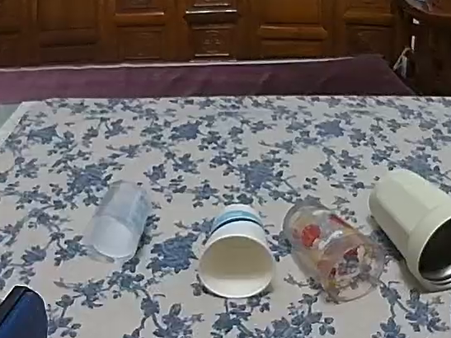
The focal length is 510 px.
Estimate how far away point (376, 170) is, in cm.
70.4
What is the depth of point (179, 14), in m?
1.521
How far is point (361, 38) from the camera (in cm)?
156.4
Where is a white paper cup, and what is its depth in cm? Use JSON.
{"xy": [236, 267], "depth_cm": 46.3}
